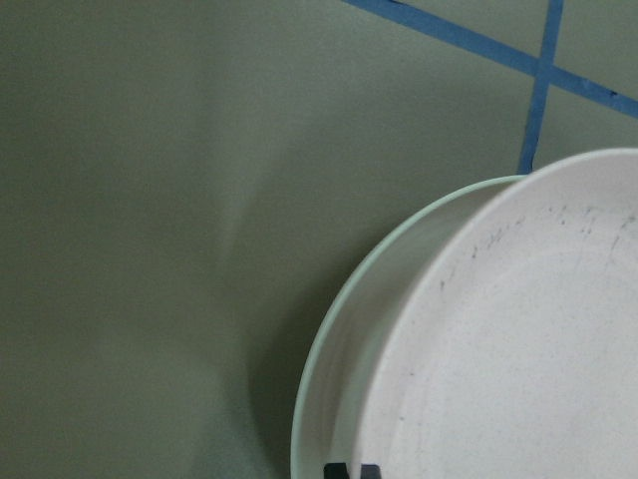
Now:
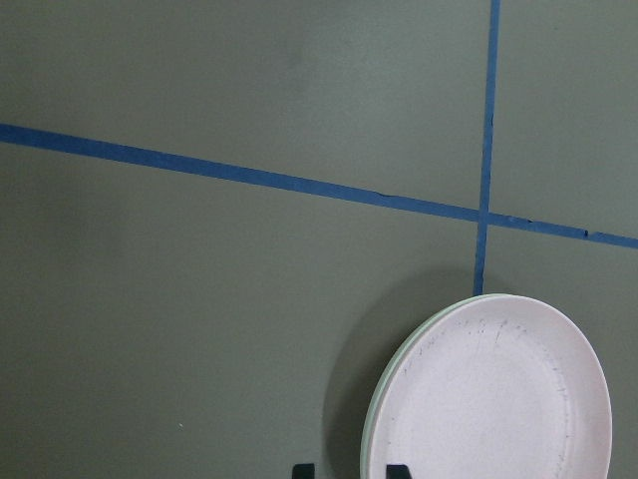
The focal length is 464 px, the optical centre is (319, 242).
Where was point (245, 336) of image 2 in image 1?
[119, 186]
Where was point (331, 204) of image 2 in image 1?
out of view
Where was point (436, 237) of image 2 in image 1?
[465, 85]
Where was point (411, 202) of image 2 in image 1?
[431, 19]
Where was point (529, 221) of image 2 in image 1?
[612, 93]
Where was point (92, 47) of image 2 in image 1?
out of view
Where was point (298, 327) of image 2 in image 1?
[216, 188]
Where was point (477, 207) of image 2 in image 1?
[535, 53]
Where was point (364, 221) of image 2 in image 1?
[348, 33]
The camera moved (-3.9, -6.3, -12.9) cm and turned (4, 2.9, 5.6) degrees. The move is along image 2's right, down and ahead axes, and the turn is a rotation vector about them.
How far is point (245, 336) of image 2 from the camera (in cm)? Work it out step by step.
Same point in image 1: (119, 186)
Lens distortion: small
Without the rotation = (119, 186) rotated by (-4, -2.9, -5.6) degrees = (88, 239)
Disparity in x = 88 - 245 = -157 px
Pixels from centre = 88 - 319 = -231 px
Depth = (focal length * move right - pixels from centre * move ahead) / disparity = (464 * (-3.9) - (-231) * (-12.9)) / (-157) = (-1809.6 - 2979.9) / (-157) = -4789.5 / (-157) = 30.5 cm
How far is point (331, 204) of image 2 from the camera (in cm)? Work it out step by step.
Same point in image 1: out of view, so can't triangulate
Estimated depth ~ 33.0 cm
